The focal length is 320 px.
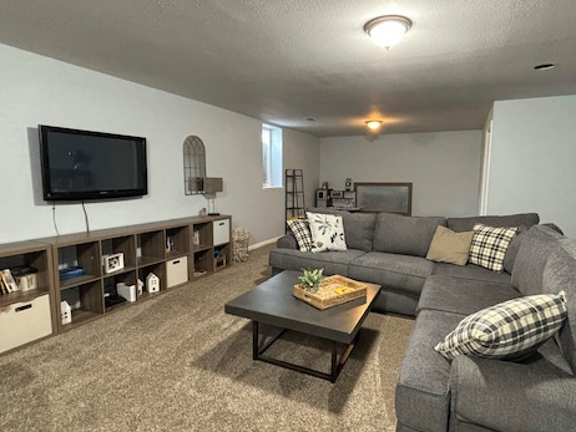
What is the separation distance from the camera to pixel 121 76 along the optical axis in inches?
131

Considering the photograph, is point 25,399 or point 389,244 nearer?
point 25,399

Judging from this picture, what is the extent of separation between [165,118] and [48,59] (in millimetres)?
1232

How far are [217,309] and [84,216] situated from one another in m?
1.58

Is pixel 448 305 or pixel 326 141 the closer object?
pixel 448 305

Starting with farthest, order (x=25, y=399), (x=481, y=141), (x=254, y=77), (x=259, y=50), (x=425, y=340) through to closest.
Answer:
(x=481, y=141) > (x=254, y=77) > (x=259, y=50) > (x=25, y=399) > (x=425, y=340)

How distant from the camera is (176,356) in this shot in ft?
7.59

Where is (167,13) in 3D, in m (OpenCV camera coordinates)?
(-0.71, -1.22, 1.94)

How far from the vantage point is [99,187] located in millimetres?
3230

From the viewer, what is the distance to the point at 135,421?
173 centimetres

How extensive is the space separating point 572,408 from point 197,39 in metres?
2.78

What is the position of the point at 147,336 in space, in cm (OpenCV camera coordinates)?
(-109, 95, 262)

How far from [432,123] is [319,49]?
4.16 metres

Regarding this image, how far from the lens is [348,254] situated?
335 cm

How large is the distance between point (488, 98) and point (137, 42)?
12.8 feet

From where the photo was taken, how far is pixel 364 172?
7.55 metres

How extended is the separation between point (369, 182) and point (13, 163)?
252 inches

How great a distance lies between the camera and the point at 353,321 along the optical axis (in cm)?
189

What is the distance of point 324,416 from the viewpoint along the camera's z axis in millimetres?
1711

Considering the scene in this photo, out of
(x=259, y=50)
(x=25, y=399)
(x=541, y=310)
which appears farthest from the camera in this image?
(x=259, y=50)

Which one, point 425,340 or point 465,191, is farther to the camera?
point 465,191

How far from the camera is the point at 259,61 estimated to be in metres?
2.72

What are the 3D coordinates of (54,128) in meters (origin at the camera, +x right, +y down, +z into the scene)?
(-1.96, -0.74, 2.82)
